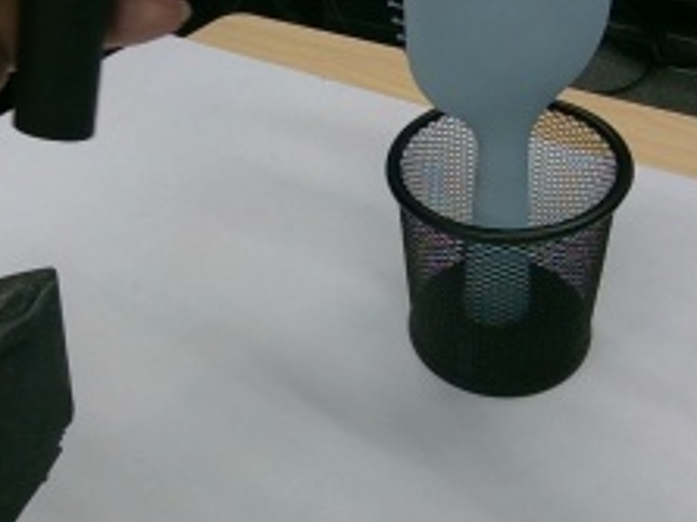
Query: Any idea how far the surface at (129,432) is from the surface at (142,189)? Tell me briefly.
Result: It's about 7.4 inches.
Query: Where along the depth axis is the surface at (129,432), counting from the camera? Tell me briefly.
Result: Approximately 11.9 inches.
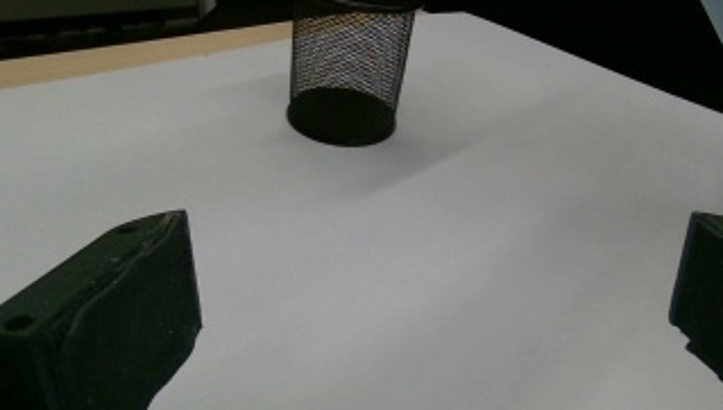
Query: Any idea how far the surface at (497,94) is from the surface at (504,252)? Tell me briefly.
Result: It's about 9.3 inches.
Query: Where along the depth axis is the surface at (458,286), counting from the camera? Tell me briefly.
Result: Approximately 10.0 inches.
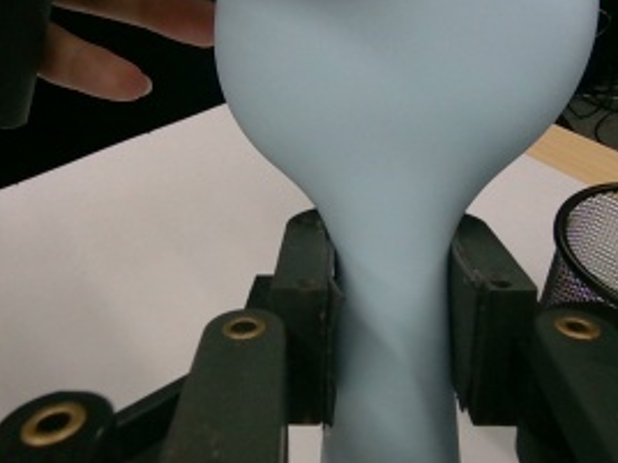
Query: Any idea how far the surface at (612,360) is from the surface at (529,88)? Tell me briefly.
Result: It's about 1.5 inches.
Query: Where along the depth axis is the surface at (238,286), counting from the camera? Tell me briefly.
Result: Approximately 13.9 inches.
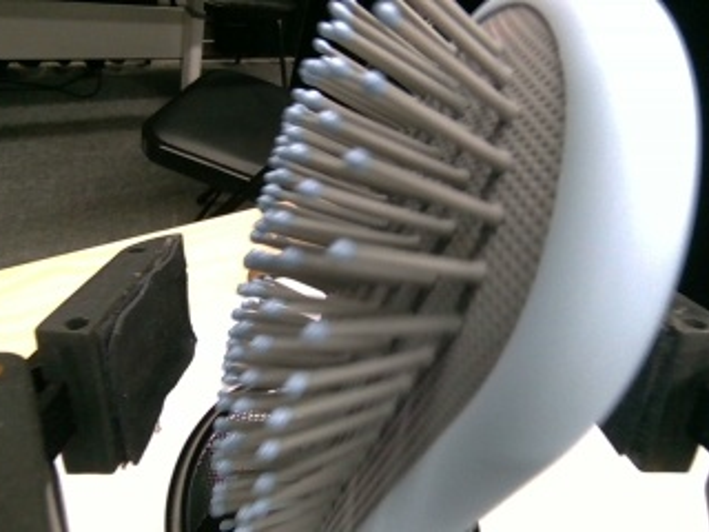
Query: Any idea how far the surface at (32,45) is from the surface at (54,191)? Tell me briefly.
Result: It's about 15.3 inches.
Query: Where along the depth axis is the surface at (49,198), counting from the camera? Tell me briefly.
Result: Approximately 48.4 inches.
